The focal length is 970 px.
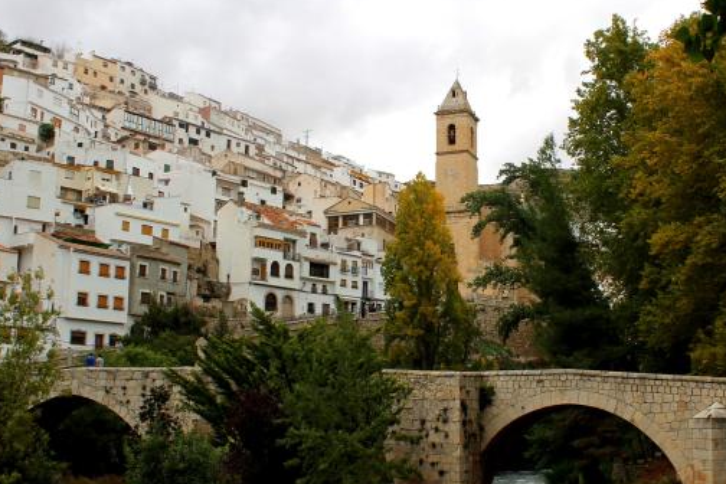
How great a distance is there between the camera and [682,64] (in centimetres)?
2392

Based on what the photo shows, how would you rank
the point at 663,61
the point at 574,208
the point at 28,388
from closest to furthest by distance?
1. the point at 28,388
2. the point at 663,61
3. the point at 574,208

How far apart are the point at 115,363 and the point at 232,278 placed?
2098 cm

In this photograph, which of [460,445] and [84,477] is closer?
[460,445]

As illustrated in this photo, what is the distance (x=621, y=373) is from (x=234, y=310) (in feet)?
114

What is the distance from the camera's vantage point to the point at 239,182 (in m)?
73.3

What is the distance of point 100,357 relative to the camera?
127 feet

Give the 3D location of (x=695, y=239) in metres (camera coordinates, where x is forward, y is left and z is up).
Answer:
(21.89, -7.63, 0.05)

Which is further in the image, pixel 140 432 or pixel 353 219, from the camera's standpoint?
pixel 353 219

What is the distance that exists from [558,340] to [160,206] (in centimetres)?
3122

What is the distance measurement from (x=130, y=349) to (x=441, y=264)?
1181 cm

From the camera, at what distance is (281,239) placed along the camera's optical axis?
5624 centimetres

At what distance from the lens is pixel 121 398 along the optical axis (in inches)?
1083

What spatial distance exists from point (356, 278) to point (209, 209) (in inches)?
415

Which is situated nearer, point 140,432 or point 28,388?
point 28,388

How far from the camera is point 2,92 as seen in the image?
69302 millimetres

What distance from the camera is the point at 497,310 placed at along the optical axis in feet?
174

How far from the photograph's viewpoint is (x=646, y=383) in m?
20.5

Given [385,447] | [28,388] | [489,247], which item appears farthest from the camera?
[489,247]

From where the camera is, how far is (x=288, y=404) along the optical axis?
1822cm

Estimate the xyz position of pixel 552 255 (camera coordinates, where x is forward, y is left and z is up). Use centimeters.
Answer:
(3062, -604, -44)

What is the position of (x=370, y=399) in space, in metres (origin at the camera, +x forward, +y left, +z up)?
(18.29, -0.15, -2.97)

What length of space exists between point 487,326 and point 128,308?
19015mm
